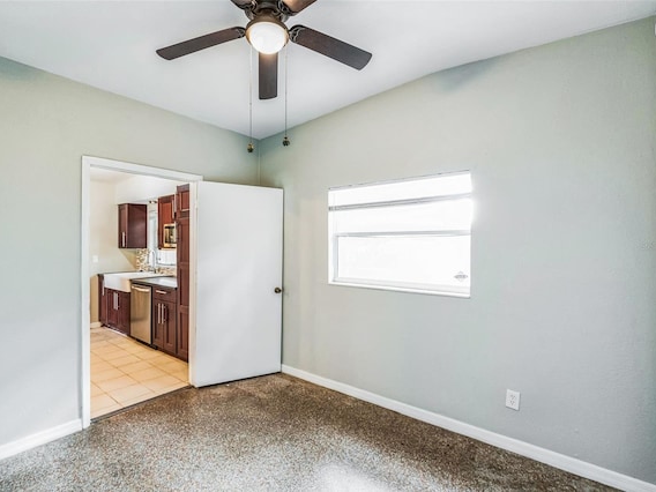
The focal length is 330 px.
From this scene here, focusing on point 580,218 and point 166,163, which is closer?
point 580,218

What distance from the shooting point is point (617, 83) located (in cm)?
190

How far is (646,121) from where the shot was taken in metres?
1.84

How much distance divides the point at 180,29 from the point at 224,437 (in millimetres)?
2615

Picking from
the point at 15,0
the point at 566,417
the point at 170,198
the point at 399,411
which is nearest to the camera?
the point at 15,0

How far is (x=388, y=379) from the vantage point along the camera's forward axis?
2727 millimetres

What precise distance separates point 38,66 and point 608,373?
4.05 meters

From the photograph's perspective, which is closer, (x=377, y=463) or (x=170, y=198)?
(x=377, y=463)

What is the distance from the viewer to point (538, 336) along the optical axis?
2.11m

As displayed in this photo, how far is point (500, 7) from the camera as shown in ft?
5.78

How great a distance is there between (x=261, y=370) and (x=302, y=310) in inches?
29.6

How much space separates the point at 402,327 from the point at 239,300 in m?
1.59

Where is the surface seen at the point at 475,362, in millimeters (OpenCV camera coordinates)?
(1014, 804, 2325)

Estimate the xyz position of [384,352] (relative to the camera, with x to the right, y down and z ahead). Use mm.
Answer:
(457, 886, 2744)

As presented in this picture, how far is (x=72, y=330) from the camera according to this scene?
2.30m

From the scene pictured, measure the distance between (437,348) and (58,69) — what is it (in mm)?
3358

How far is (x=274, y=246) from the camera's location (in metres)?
3.46

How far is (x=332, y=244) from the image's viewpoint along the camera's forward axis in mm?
3154

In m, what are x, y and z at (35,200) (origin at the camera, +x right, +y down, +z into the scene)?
(-2.02, -0.31, 2.15)

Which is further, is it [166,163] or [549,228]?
[166,163]

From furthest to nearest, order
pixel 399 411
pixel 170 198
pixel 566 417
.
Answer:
pixel 170 198
pixel 399 411
pixel 566 417

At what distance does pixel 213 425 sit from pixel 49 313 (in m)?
1.41

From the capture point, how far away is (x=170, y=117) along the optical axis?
2921 millimetres
